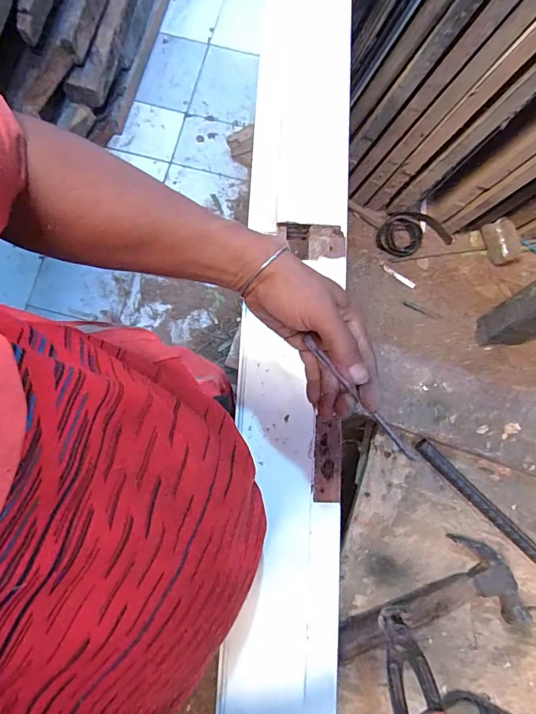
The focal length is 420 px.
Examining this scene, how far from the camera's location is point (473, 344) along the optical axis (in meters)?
1.243

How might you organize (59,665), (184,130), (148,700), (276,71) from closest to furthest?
1. (59,665)
2. (148,700)
3. (184,130)
4. (276,71)

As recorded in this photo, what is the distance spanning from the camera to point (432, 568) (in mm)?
540

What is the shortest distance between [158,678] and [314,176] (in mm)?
2266

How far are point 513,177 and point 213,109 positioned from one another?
3.354ft

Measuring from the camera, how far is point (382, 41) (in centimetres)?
83.7

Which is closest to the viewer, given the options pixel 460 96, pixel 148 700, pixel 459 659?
pixel 148 700

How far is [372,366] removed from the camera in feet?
1.190

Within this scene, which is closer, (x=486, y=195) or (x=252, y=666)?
(x=252, y=666)

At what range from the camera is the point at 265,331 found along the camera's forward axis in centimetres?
50.6

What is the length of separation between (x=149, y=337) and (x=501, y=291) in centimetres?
123.8

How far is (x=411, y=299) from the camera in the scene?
4.259 feet

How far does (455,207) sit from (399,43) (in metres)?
0.551

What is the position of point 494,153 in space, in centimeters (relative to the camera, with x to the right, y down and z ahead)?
(58.7, -52.7, 107.8)

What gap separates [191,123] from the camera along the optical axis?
4.857 feet

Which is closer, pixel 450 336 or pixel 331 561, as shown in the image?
pixel 331 561

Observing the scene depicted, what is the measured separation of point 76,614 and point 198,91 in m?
1.696

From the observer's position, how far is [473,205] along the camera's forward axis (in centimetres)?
119.9

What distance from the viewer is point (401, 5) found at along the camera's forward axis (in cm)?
77.2

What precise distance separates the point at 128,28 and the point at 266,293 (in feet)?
4.922

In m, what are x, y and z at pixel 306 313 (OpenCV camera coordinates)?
(0.030, -0.034, 0.321)

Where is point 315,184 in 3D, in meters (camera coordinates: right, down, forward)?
(0.253, -0.911, 2.199)

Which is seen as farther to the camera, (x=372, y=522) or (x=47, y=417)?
(x=372, y=522)
